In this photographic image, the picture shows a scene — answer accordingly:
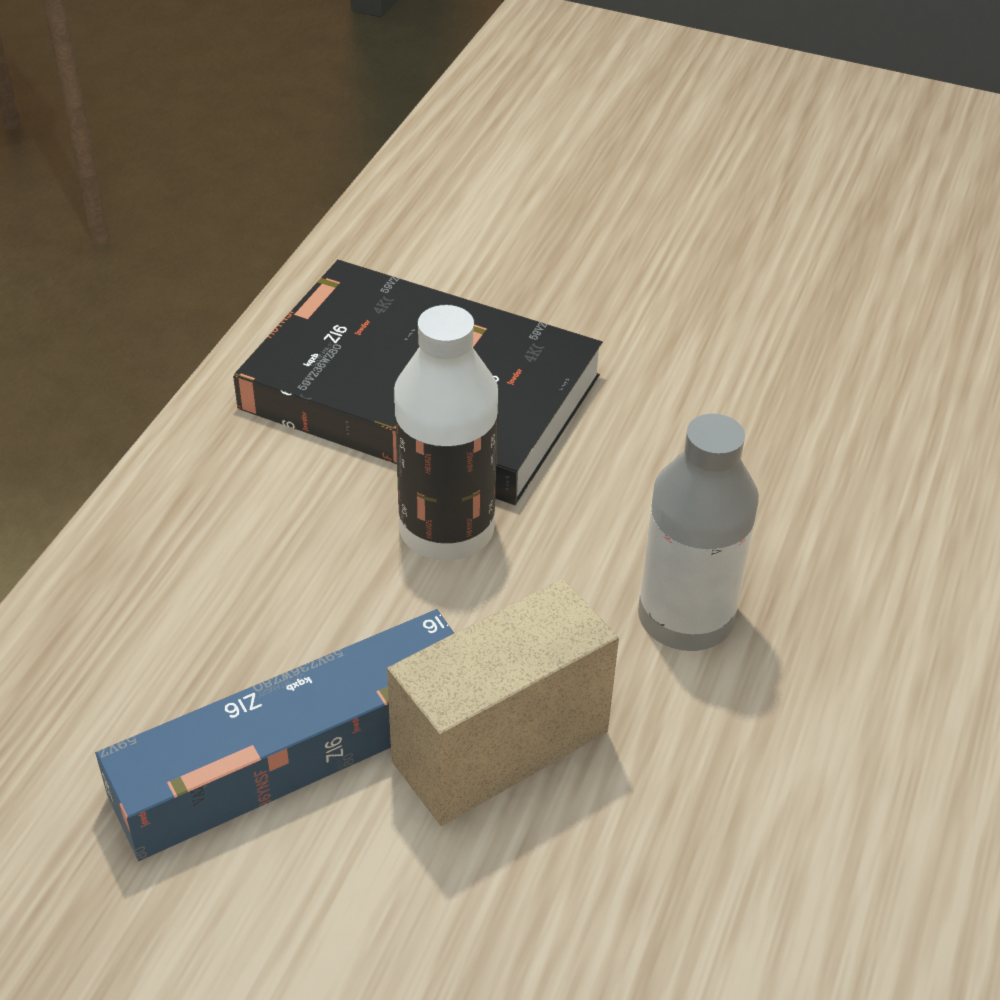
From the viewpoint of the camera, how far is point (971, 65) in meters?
1.309

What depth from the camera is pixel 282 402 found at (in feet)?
3.266

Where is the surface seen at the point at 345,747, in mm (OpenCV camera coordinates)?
(-81, 129, 811)

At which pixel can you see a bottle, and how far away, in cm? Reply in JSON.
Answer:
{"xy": [446, 440], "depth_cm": 86.0}

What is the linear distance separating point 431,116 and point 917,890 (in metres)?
0.756

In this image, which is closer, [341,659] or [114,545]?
[341,659]

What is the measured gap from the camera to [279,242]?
7.959 ft

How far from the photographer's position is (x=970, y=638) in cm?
89.6

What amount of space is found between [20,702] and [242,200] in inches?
69.36

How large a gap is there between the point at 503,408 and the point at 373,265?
0.209m

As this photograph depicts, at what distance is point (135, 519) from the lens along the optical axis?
0.948 m

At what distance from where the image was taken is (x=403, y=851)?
0.790 meters

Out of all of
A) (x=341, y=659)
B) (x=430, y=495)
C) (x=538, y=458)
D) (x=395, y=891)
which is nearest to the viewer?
(x=395, y=891)

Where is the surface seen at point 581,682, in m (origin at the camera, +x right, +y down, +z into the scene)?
(0.041, 0.093, 0.793)

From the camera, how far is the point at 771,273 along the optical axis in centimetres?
113.5

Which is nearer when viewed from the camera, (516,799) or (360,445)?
(516,799)

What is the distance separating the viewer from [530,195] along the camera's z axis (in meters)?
1.197

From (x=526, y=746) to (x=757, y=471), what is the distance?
0.281m
